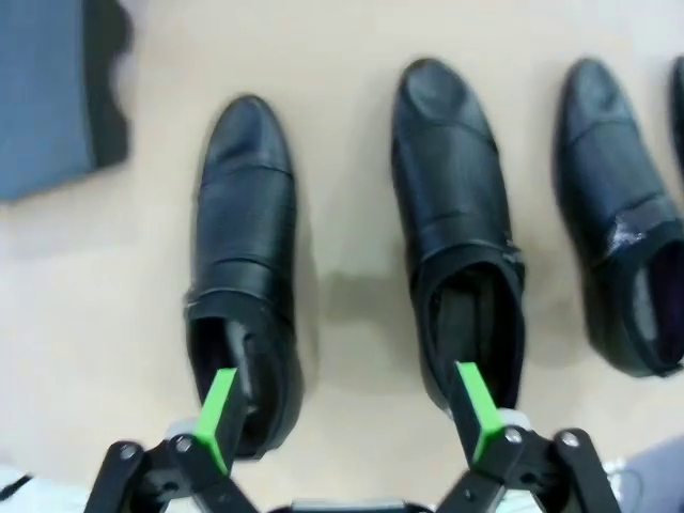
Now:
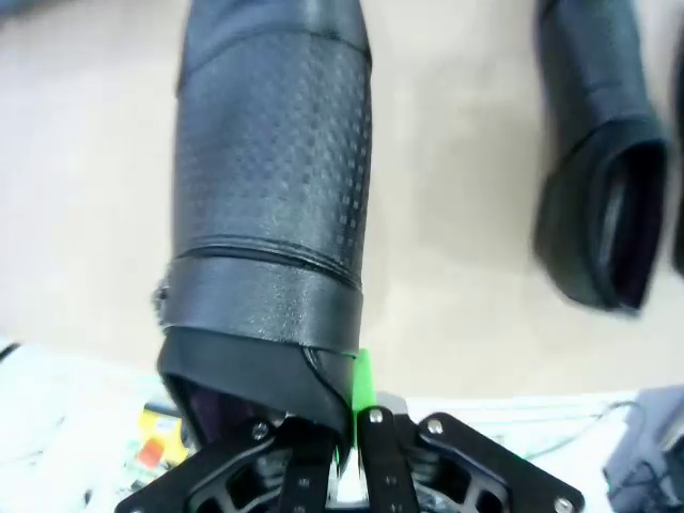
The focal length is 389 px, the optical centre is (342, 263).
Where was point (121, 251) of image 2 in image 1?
[101, 402]
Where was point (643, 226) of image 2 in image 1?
[500, 341]
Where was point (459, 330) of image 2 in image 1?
[379, 451]
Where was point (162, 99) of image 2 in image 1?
[113, 286]
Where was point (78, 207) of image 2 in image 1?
[65, 367]
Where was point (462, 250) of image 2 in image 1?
[362, 385]
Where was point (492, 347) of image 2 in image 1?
[416, 461]
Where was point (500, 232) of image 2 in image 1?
[393, 364]
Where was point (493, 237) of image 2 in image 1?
[387, 369]
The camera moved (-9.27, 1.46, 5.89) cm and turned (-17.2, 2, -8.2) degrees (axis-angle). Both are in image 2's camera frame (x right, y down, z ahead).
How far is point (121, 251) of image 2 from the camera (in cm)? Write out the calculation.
In image 1: (101, 402)
Lens distortion: too large to triangulate
Estimated depth ≈ 30.7 cm
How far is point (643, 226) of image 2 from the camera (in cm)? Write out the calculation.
In image 1: (500, 341)
Lens distortion: too large to triangulate
Estimated depth ≈ 18.6 cm
